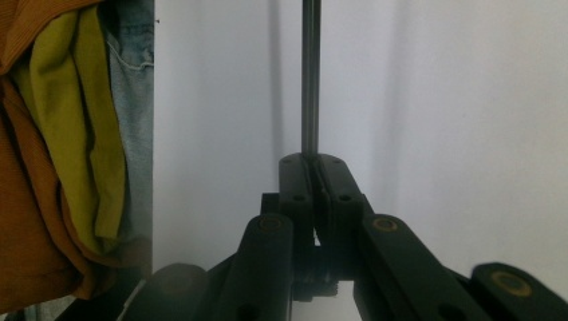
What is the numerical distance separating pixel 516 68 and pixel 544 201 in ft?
0.24

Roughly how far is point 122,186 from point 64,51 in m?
0.11

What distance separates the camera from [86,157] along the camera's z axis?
0.727 feet

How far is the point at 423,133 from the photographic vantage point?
0.16m

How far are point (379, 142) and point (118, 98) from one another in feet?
0.68

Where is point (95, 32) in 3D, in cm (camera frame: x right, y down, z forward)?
(-14.4, -9.8, 22.1)

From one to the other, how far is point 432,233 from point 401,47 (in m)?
0.11

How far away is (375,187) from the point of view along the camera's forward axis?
168mm

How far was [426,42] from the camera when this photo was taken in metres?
0.16

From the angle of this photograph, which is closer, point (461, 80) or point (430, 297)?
point (430, 297)

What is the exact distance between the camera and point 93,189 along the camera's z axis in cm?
22.9

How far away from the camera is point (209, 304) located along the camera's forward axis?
5.4cm

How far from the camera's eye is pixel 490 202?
0.530ft

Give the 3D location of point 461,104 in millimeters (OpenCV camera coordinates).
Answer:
(98, -30, 158)

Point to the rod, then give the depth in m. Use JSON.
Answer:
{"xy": [308, 80], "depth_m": 0.092}

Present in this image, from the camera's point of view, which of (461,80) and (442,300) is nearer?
(442,300)

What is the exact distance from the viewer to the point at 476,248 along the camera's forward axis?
0.541 ft
